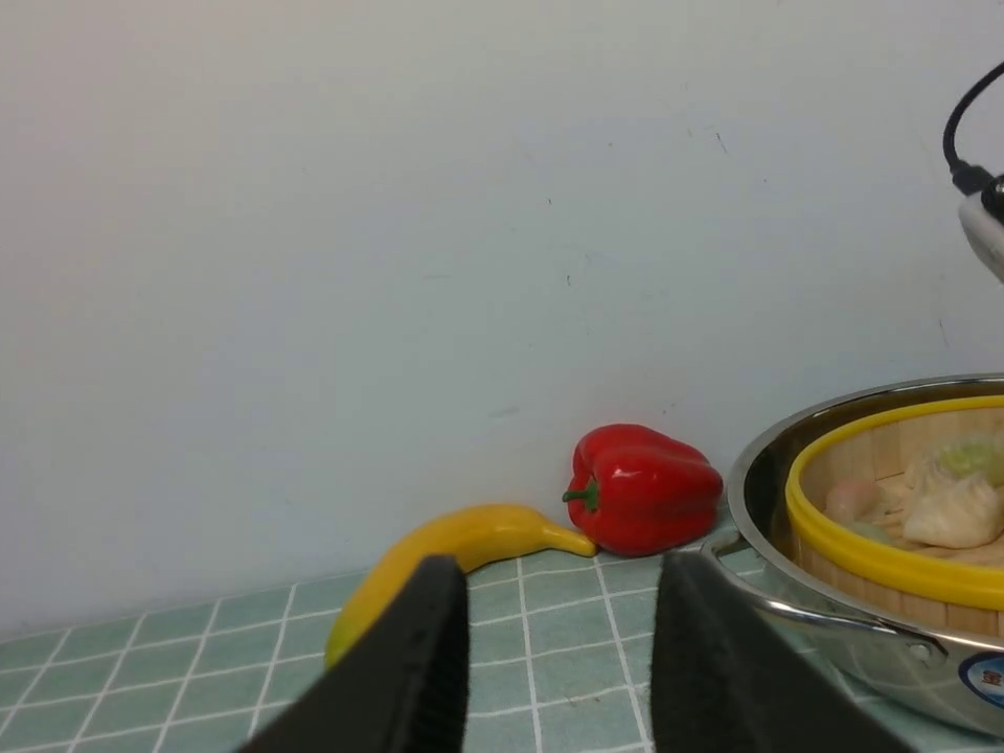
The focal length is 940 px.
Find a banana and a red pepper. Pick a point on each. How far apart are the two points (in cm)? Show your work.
Banana: at (454, 540), depth ≈ 60.5 cm
Red pepper: at (641, 486), depth ≈ 56.8 cm
Gap across the image ≈ 12.2 cm
Depth gap = 60.5 - 56.8 = 3.7 cm
Total distance = sqrt(gap across the image^2 + depth gap^2) = sqrt(12.2^2 + 3.7^2) = 12.7 cm
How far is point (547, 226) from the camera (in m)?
0.57
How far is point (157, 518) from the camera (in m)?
0.63
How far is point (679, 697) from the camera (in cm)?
10.1
